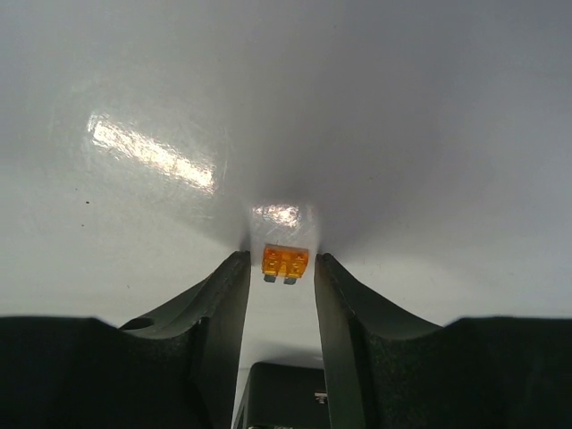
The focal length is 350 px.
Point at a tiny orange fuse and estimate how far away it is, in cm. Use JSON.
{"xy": [282, 261], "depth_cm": 14.9}
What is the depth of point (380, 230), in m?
0.143
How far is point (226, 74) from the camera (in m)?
0.108
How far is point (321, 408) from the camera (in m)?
0.184
